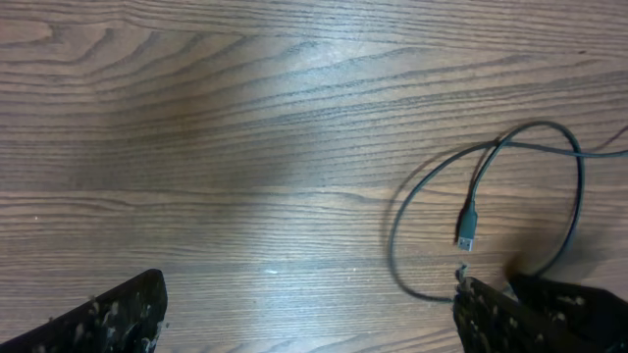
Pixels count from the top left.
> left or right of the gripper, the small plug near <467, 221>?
Right, I think.
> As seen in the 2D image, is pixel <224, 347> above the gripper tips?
No.
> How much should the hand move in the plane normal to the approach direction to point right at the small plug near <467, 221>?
You'd move 149 mm to the right and 103 mm down.
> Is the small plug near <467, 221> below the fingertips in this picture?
No.
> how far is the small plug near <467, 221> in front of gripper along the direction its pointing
190 mm along the approach axis.
